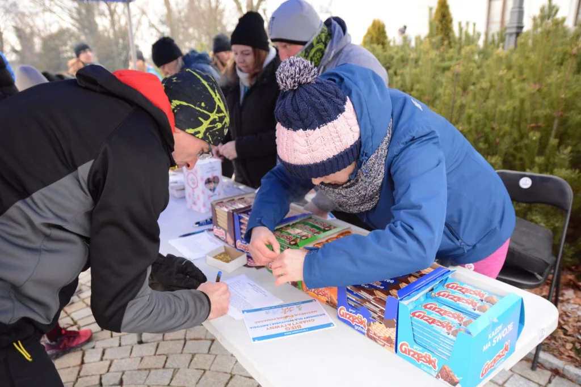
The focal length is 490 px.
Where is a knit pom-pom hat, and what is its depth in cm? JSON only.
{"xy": [314, 122], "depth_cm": 109.2}
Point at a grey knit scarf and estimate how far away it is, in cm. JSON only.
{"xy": [362, 183], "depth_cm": 124.9}
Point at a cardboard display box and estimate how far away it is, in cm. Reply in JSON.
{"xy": [391, 303], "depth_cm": 106.3}
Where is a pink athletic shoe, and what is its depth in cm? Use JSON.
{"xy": [67, 342], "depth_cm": 230.0}
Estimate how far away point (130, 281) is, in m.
1.03
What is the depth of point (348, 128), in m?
1.12
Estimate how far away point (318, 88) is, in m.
1.11
